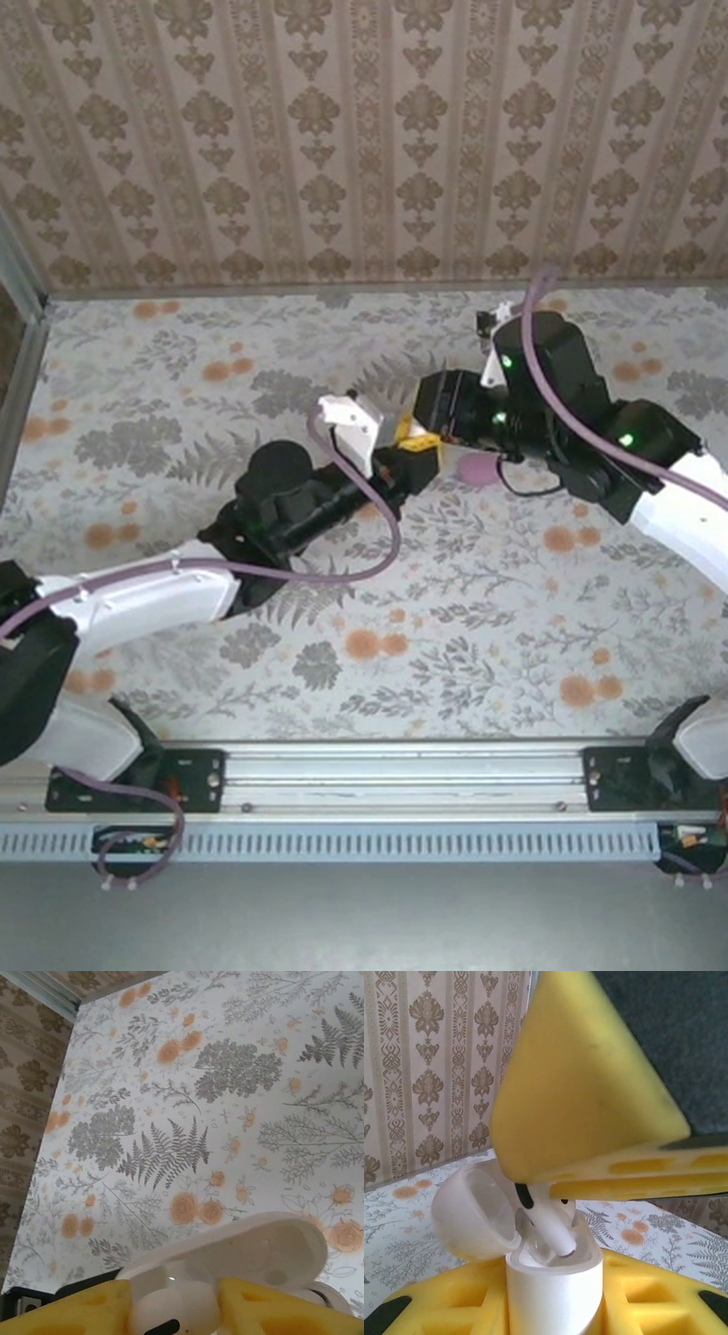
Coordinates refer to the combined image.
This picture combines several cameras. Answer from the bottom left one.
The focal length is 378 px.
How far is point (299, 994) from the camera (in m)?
0.446
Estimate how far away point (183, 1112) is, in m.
0.508
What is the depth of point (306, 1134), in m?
0.391
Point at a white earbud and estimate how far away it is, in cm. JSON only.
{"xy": [162, 1329], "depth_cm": 8.3}
